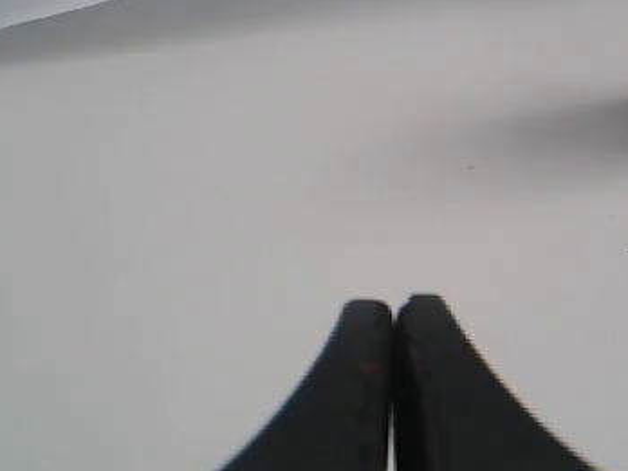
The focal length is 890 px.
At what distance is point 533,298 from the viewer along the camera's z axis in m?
0.371

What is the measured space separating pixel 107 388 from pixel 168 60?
28.2 cm

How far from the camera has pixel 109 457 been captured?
1.117 feet

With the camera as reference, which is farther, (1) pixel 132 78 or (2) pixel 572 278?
(1) pixel 132 78

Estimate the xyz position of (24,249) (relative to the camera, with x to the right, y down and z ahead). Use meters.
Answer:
(-0.139, 0.006, 0.446)

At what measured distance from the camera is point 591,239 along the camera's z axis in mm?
395

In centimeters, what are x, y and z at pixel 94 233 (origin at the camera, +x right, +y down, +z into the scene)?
(-10.7, -0.2, 44.9)

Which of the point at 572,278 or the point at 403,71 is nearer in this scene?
the point at 572,278

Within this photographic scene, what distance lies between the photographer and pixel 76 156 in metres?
0.509

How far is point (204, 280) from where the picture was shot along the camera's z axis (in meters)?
0.410

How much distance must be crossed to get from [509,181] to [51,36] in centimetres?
36.4

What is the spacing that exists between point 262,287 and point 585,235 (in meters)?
0.148

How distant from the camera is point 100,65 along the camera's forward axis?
592 millimetres

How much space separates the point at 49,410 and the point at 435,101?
10.43 inches

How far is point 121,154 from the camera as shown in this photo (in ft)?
1.649

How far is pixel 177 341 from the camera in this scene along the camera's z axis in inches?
15.03

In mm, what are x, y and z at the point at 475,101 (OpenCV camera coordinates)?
(92, -76, 499)

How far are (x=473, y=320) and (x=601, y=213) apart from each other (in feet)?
0.301

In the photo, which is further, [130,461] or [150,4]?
[150,4]

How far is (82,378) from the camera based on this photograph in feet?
1.227

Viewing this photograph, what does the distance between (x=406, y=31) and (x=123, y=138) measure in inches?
7.78
